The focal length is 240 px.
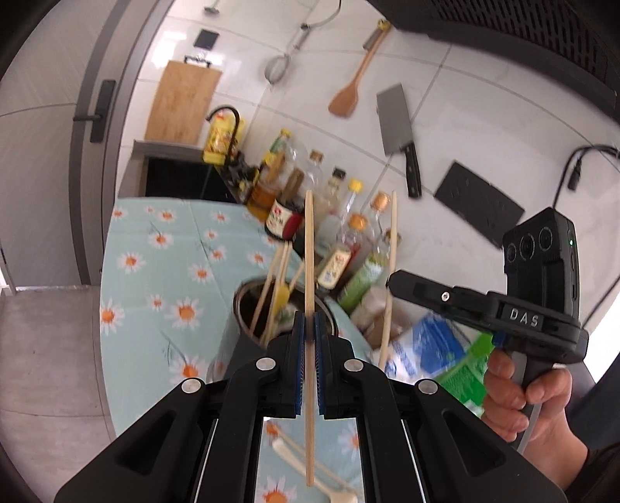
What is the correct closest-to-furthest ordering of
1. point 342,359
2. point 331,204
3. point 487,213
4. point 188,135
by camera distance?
point 342,359, point 487,213, point 331,204, point 188,135

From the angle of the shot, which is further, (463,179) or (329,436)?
(463,179)

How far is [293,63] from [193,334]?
104.5 centimetres

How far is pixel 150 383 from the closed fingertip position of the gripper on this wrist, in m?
0.261

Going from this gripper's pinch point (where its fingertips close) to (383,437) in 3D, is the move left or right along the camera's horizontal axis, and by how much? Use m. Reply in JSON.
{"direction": "right", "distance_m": 0.019}

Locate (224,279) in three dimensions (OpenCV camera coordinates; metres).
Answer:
(-0.170, 0.041, 0.450)

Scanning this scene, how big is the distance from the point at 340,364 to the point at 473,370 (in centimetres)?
40.3

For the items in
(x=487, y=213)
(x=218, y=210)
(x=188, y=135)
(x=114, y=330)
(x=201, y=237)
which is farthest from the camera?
(x=188, y=135)

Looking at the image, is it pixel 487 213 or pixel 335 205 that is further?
pixel 335 205

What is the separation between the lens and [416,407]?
6.2 cm

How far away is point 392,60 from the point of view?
44.8 cm

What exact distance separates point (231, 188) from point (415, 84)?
2.275 ft

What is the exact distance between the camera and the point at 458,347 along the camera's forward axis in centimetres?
35.3

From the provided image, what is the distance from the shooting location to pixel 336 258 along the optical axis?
1.595ft

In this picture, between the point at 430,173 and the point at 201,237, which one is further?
the point at 201,237

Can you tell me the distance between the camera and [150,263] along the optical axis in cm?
38.3

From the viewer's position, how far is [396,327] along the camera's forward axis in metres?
0.427

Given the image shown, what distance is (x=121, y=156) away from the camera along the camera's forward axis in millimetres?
738

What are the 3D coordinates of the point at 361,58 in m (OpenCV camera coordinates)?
(0.151, -0.602, 0.519)

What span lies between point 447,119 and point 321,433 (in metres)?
0.617

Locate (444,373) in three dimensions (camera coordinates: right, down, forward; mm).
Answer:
(253, 219, 368)

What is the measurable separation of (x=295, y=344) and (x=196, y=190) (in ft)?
3.596

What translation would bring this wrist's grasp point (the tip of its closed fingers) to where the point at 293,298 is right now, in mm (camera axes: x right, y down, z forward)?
(-21, 11, 140)

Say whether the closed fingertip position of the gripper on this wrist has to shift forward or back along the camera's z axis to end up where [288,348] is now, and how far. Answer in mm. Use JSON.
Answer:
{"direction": "back", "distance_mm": 36}

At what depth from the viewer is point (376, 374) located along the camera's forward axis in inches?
2.92

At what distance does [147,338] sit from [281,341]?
293 millimetres

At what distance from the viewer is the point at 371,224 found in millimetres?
487
